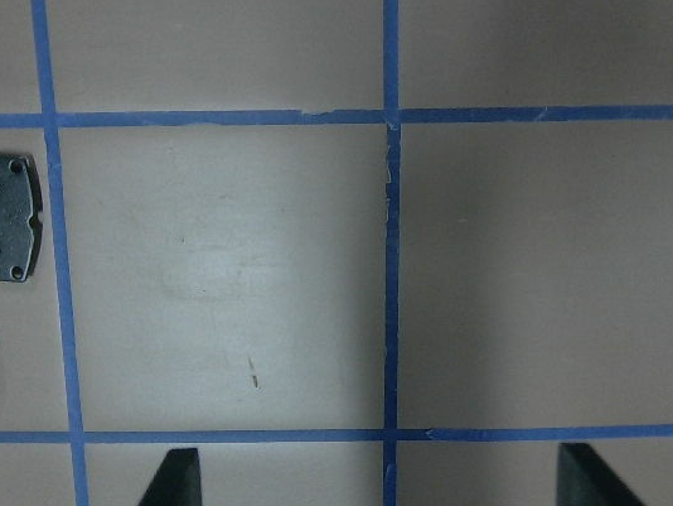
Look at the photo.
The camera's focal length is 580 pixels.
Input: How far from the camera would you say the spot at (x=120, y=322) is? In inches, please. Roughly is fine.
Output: 17 inches
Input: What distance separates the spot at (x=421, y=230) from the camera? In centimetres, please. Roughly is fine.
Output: 42 centimetres
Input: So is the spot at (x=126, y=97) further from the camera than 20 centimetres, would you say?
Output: yes
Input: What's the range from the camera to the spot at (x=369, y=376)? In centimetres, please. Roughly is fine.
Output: 45 centimetres
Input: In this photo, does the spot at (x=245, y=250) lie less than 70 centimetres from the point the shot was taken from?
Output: yes
